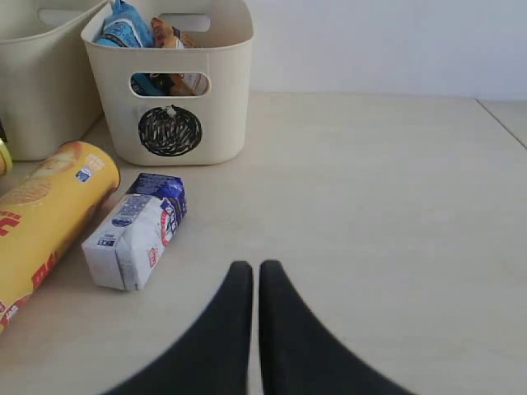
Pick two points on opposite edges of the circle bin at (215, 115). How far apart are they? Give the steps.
Actual size ~ 15.8 cm
Edge pixels: (96, 83), (249, 83)
Apparent size = 249 - 96 = 153 px
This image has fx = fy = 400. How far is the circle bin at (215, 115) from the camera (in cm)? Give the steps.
Depth = focal length * actual size / apparent size = 400 * 15.8 / 153 = 41.3 cm
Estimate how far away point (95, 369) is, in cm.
27.7
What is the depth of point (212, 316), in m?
0.08
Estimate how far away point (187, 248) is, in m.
0.37
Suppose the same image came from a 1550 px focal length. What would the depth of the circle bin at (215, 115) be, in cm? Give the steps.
Depth = focal length * actual size / apparent size = 1550 * 15.8 / 153 = 160.1 cm
